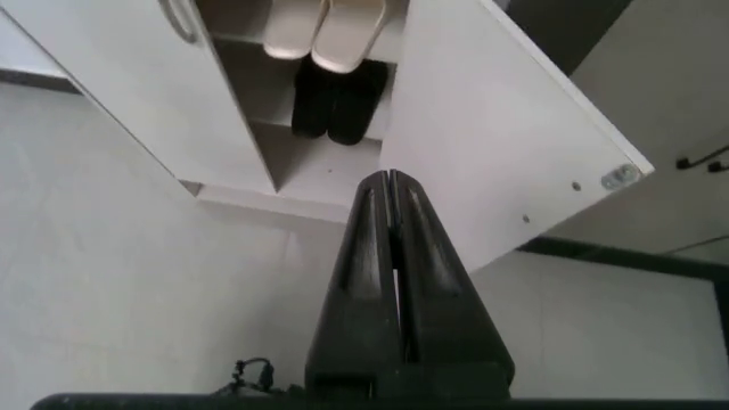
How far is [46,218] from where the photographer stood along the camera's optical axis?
3.738ft

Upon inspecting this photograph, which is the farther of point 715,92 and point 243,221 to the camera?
point 243,221

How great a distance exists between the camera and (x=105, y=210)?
1.148 metres

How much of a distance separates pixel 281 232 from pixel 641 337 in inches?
44.10

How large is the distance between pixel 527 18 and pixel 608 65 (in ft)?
0.402

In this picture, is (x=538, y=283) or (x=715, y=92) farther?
(x=538, y=283)

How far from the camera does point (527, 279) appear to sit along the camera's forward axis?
112.2 cm

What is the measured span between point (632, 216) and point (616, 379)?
0.564 metres

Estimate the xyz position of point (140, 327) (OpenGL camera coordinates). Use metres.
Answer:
(-0.622, -0.351, -1.036)

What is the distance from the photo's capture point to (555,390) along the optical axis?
40.88 inches

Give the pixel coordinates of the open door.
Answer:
[490, 148]

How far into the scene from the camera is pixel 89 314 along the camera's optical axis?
1045 mm

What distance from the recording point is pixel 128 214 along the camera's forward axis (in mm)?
1142

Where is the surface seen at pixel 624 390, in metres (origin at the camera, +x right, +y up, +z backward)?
(0.751, -0.535, -1.042)

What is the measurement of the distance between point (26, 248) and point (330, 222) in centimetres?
91.5

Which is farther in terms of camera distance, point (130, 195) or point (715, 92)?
point (130, 195)

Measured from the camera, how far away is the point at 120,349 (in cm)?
101.9

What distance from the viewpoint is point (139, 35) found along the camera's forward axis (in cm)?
46.5
